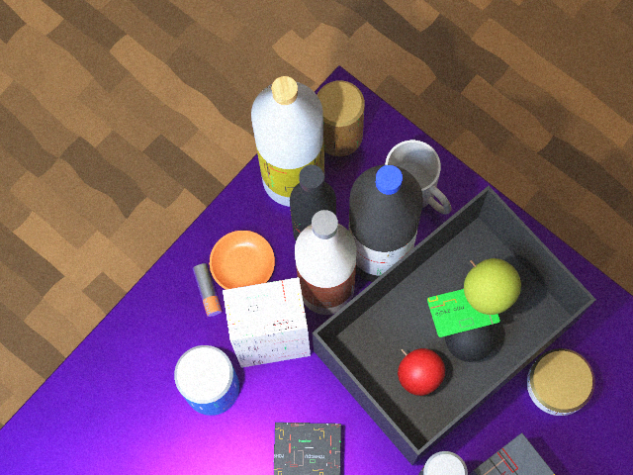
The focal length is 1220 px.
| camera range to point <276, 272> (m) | 1.7 |
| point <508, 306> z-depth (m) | 1.5 |
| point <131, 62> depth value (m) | 2.5 |
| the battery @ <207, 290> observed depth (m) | 1.7 |
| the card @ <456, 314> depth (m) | 1.6 |
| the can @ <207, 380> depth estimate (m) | 1.5 |
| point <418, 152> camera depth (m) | 1.7 |
